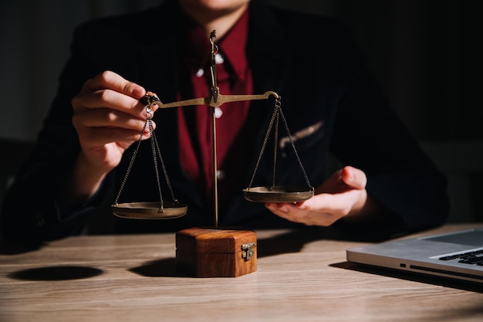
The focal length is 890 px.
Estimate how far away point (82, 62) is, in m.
1.511
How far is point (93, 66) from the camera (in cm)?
148.8
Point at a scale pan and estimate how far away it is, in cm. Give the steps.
Pixel: (149, 210)
Opposite edges: (111, 209), (187, 210)
Apparent span = √((187 - 111)² + (210 - 209)²) = 76 px
Real span ≈ 8.3 cm
Distance from the camera = focal length × real span / apparent span = 890 × 8.3 / 76 = 97.2 cm
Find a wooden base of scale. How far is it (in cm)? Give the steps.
Pixel: (215, 252)
Opposite edges: (176, 252), (256, 252)
Apparent span = 256 - 176 = 80 px
Real span ≈ 9.3 cm
Distance from the camera = focal length × real span / apparent span = 890 × 9.3 / 80 = 103.5 cm
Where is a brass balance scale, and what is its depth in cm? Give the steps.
Pixel: (248, 192)
Opposite edges: (120, 186), (290, 135)
Apparent span = √((290 - 120)² + (186 - 135)²) = 177 px
Real span ≈ 20.1 cm
Distance from the camera = focal length × real span / apparent span = 890 × 20.1 / 177 = 101.1 cm
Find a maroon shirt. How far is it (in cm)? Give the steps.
Pixel: (225, 113)
Opposite edges: (211, 198), (247, 11)
Apparent span = √((247 - 211)² + (198 - 11)²) = 190 px
Real span ≈ 32.4 cm
Distance from the camera = focal length × real span / apparent span = 890 × 32.4 / 190 = 151.8 cm
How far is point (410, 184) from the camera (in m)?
1.408
